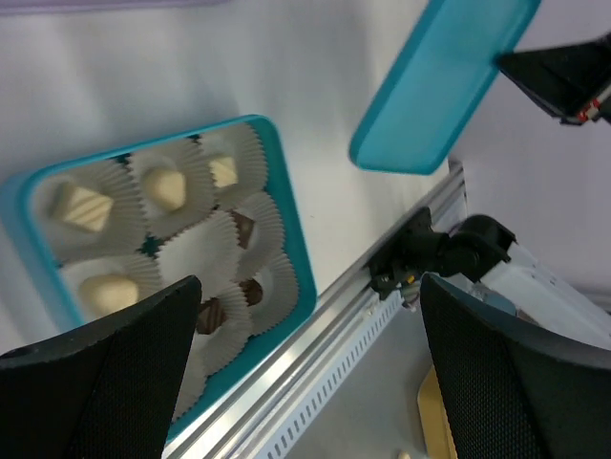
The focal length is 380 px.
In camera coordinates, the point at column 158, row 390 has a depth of 11.0 cm.
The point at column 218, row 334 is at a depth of 32.1 cm.
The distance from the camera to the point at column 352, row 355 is 50.3 cm.
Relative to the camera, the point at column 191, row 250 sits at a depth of 28.1 cm.
